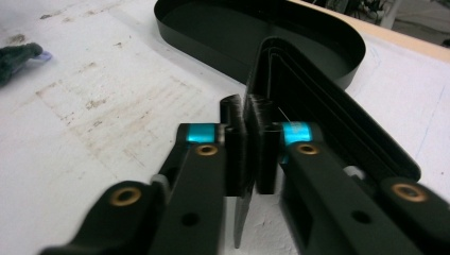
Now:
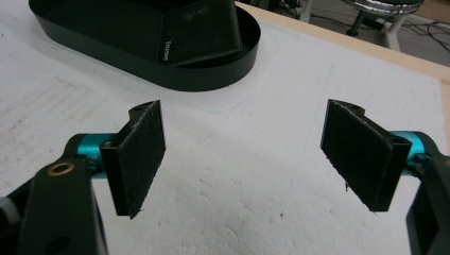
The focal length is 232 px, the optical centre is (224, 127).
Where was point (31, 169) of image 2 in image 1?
[158, 154]
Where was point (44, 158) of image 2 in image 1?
[166, 147]
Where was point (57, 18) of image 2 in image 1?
[170, 23]
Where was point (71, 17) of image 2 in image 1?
[180, 22]
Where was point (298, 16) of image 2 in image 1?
[379, 21]
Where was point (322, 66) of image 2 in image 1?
[430, 88]
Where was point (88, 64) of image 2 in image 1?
[196, 66]
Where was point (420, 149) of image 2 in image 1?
on the gripper
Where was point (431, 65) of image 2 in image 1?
out of view
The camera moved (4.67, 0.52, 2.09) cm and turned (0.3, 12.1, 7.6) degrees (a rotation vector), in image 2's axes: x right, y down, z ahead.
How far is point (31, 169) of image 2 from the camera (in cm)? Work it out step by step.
Match in image 1: (158, 154)
Lens distortion: small
With the camera's turn undone = (158, 154) rotated by (-0.3, -12.1, -7.6) degrees = (106, 170)
Disparity in x = 106 − 31 = 75 px
Pixels from centre = 106 − 224 = -118 px
Depth = (focal length × move right − pixels from centre × move ahead) ÷ disparity = (232 × 4.67 − (-118) × 2.09) ÷ 75 = (1083.44 − (-246.62)) ÷ 75 = 1330.06 ÷ 75 = 17.7 cm
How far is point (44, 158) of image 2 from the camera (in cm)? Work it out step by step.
Match in image 1: (166, 147)
Lens distortion: small
With the camera's turn undone = (166, 147) rotated by (-0.3, -12.1, -7.6) degrees = (114, 161)
Disparity in x = 114 − 44 = 70 px
Pixels from centre = 114 − 224 = -110 px
Depth = (focal length × move right − pixels from centre × move ahead) ÷ disparity = (232 × 4.67 − (-110) × 2.09) ÷ 70 = (1083.44 − (-229.9)) ÷ 70 = 1313.34 ÷ 70 = 18.8 cm
